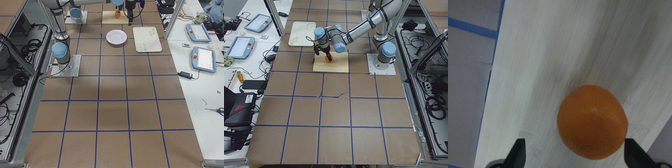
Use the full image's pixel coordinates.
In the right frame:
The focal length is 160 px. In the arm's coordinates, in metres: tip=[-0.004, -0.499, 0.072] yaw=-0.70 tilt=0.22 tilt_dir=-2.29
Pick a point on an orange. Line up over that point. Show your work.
Orange: at (591, 122)
Spot straight below the gripper: (573, 142)
Error right in the picture ≈ 0.015 m
Error up in the picture ≈ 0.029 m
Picture right, in the arm's axes = (cos(yaw), sin(yaw)) = (cos(-0.70), sin(-0.70)) = (0.765, -0.644)
Picture up, in the arm's axes = (-sin(yaw), cos(yaw)) = (0.644, 0.765)
Move = error right × picture right + error up × picture up = 0.015 × (0.765, -0.644) + 0.029 × (0.644, 0.765) = (0.030, 0.013) m
New position = tip + move = (-0.004, -0.499) + (0.030, 0.013) = (0.026, -0.486) m
Length of the move = √(0.030² + 0.013²) = 0.033 m
Lined up to begin with (within 0.02 m)? 0.033 ≥ 0.02, so no
